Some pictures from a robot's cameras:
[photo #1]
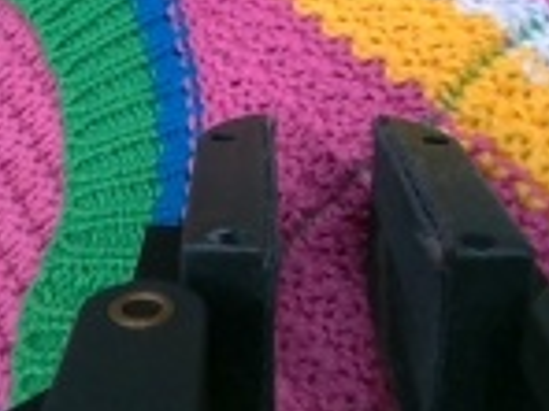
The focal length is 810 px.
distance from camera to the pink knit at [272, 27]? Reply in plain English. I'd estimate 0.106 m.
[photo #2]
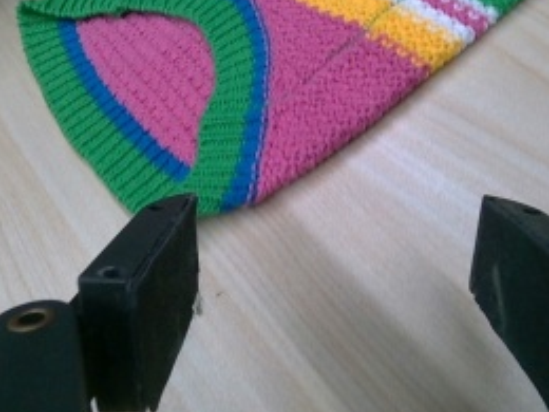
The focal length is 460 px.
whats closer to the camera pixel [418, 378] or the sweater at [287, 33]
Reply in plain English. The nearer one is pixel [418, 378].
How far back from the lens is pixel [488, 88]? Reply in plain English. Depth: 0.141 m.
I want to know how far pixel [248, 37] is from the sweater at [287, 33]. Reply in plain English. Close to 0.016 m.
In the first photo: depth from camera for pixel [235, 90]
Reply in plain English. Maybe 0.102 m.
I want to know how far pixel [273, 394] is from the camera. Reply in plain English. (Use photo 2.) Somewhere near 0.124 m.
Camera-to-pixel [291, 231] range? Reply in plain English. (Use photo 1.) I'd estimate 0.095 m.
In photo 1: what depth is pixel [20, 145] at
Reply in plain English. I'd estimate 0.109 m.
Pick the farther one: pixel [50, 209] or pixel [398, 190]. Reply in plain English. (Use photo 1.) The farther one is pixel [50, 209].
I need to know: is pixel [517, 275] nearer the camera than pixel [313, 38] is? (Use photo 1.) yes
